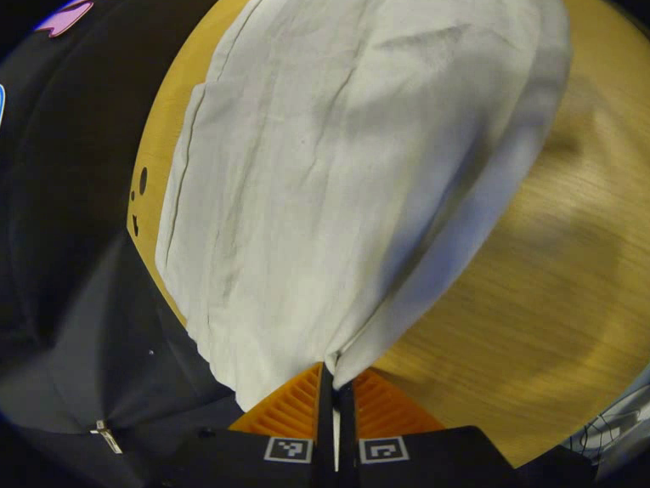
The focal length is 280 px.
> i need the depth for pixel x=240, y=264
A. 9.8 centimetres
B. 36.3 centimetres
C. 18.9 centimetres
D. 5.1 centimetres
C. 18.9 centimetres
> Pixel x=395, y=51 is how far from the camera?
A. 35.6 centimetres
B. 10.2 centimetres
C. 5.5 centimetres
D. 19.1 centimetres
B. 10.2 centimetres
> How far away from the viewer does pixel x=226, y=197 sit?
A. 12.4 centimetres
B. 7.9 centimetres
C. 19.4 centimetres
C. 19.4 centimetres
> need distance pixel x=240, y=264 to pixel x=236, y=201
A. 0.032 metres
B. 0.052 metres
B. 0.052 metres
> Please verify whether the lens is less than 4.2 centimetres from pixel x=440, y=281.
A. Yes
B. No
B. No
